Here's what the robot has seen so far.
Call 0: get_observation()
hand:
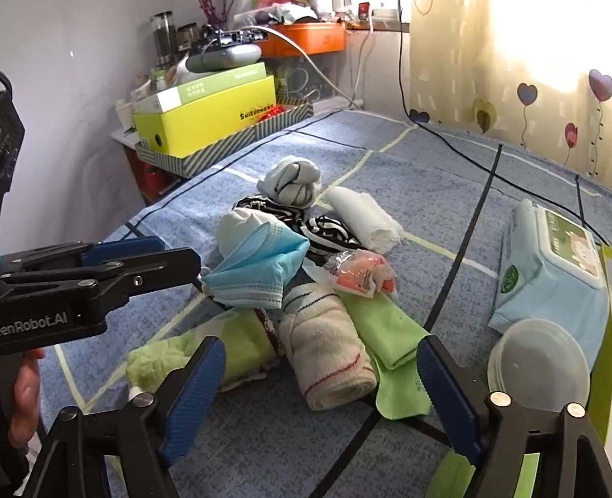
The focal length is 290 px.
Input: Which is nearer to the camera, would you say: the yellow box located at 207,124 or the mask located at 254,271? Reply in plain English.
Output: That would be the mask.
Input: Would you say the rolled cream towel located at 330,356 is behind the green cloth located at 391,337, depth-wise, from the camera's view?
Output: no
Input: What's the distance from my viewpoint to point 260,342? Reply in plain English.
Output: The camera is 170mm from point 260,342.
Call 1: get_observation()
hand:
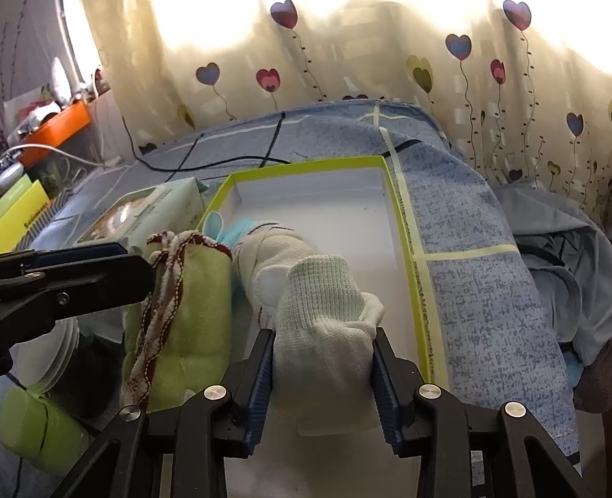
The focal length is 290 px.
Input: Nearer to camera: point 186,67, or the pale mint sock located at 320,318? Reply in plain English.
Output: The pale mint sock located at 320,318.
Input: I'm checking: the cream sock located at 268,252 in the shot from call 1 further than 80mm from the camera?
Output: yes
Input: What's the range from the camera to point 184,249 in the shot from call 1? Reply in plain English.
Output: I'd estimate 141mm.
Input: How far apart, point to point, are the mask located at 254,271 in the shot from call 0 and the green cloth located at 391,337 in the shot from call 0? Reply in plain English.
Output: Around 98mm.
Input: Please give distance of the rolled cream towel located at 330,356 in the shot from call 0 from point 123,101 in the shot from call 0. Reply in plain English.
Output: Best guess: 1086mm.
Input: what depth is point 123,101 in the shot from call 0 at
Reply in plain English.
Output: Around 782mm.
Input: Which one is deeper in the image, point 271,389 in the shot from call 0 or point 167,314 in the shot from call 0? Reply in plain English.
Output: That's point 167,314 in the shot from call 0.
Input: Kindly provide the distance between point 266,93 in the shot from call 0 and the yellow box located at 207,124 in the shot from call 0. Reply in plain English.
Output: They're about 160mm apart.
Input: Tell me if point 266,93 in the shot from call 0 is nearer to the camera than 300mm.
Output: no
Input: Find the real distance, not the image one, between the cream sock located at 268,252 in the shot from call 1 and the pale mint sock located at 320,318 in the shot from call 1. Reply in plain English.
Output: My estimate is 62mm.
